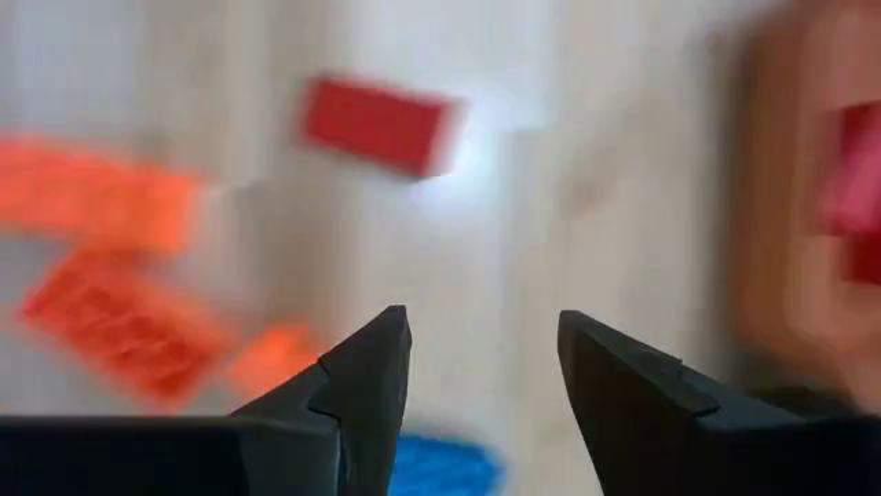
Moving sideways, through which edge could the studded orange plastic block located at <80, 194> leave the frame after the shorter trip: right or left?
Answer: left
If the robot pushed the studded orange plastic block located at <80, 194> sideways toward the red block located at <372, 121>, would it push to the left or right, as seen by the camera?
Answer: right
